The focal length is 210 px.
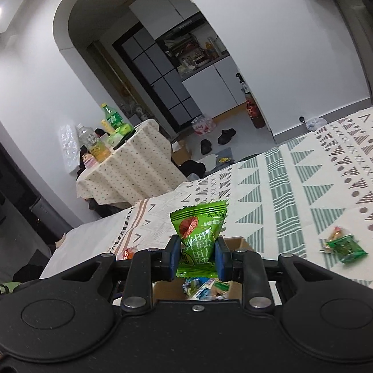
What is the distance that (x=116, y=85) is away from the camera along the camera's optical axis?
122.97 inches

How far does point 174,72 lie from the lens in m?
2.994

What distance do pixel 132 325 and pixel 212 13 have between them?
5.242 ft

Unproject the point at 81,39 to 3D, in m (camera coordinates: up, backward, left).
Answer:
(2.257, -2.410, 1.649)

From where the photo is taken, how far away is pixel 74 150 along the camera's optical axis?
1.754 meters

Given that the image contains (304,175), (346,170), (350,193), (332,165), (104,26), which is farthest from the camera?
(104,26)

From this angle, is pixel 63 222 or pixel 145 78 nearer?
pixel 63 222

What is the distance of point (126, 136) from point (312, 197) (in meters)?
0.907

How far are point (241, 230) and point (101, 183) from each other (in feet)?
2.615

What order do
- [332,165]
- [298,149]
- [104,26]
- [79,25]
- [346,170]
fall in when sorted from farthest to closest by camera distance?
[104,26]
[79,25]
[298,149]
[332,165]
[346,170]

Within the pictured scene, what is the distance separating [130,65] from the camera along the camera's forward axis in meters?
3.026

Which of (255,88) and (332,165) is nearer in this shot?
(332,165)

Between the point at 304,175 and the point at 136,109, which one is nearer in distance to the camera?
the point at 304,175

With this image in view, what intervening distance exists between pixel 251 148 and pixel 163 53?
221.5 centimetres

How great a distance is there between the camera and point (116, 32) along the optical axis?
8.730ft

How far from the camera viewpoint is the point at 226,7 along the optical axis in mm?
1030

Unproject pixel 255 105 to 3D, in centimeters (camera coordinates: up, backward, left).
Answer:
(76.1, -182.5, -64.0)

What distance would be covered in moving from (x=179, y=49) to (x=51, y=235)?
312.4cm

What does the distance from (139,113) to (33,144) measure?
1952 mm

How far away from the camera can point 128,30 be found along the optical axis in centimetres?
262.1

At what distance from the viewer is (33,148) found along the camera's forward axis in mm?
1477

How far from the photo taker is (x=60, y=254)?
1141 mm

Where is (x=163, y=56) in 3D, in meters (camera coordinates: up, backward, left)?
(2.001, -2.855, 0.375)
